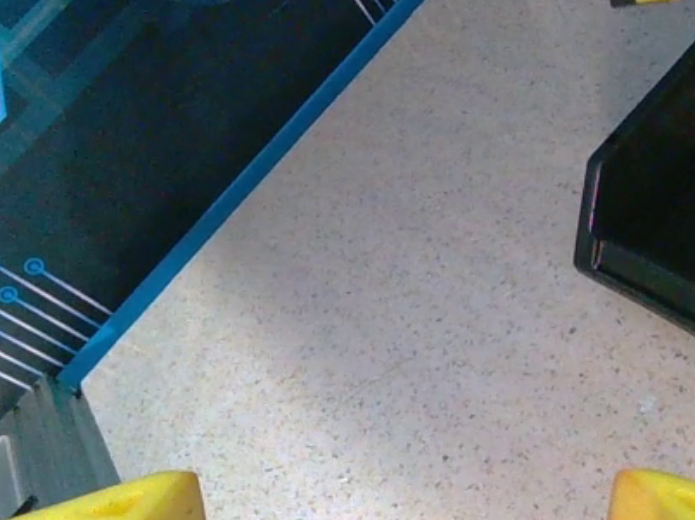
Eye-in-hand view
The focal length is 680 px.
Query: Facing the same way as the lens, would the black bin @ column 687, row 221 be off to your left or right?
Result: right
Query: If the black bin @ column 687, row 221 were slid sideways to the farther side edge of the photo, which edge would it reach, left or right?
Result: left
